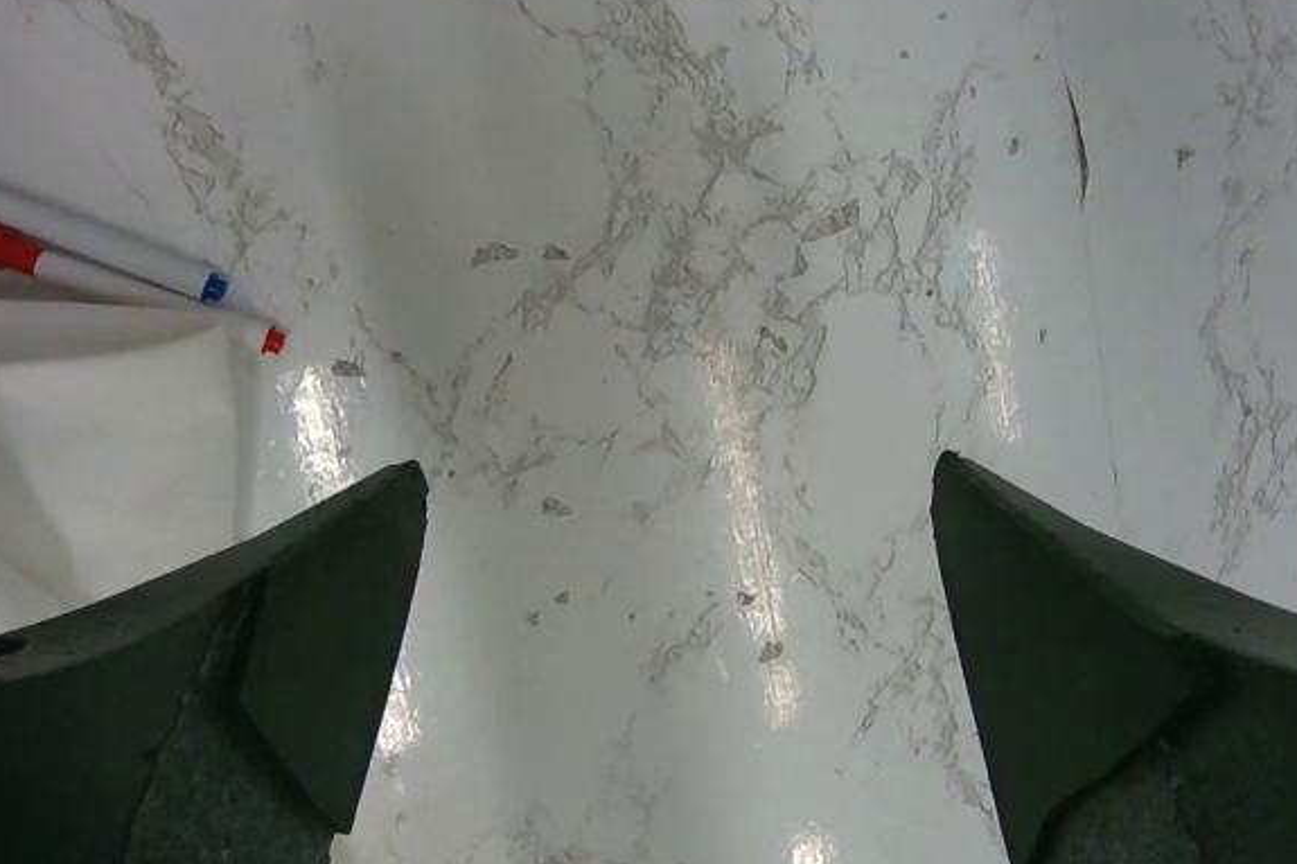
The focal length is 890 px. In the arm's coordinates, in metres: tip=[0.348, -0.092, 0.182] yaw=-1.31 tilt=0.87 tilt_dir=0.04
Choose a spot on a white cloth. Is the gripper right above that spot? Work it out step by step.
White cloth: at (93, 411)
Going straight down, the gripper lands at: (558, 406)
Gap right in the picture ≈ -0.129 m
Gap up in the picture ≈ 0.005 m
Picture right, in the arm's axes = (cos(yaw), sin(yaw)) = (cos(-1.31), sin(-1.31)) = (0.258, -0.966)
Picture up, in the arm's axes = (-sin(yaw), cos(yaw)) = (0.966, 0.258)
Move = gap right × picture right + gap up × picture up = -0.129 × (0.258, -0.966) + 0.005 × (0.966, 0.258) = (-0.028, 0.126) m
Target = tip + move = (0.348, -0.092) + (-0.028, 0.126) = (0.320, 0.034) m
Length of the move = √((-0.028)² + 0.126²) = 0.129 m
Lined up (within 0.02 m)? 0.129 ≥ 0.02, so no
